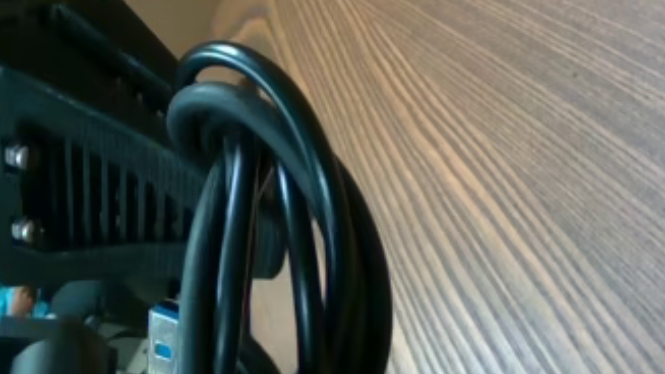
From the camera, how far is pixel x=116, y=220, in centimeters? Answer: 14.5 centimeters
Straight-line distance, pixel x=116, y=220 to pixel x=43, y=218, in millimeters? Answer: 19 millimeters
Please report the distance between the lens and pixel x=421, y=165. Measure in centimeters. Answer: 36.3 centimeters
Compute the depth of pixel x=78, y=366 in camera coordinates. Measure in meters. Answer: 0.356 meters
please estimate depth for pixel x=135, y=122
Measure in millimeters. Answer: 131 millimeters
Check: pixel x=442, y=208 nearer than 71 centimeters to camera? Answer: yep
